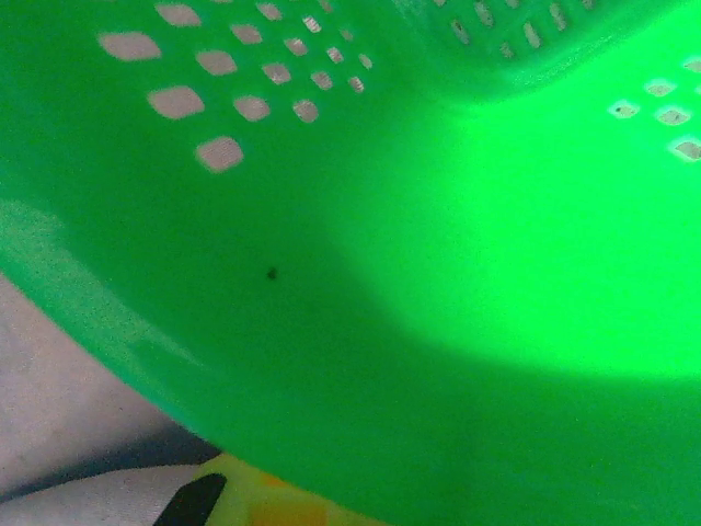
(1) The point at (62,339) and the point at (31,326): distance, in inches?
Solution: 0.6
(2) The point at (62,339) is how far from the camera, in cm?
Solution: 18.5
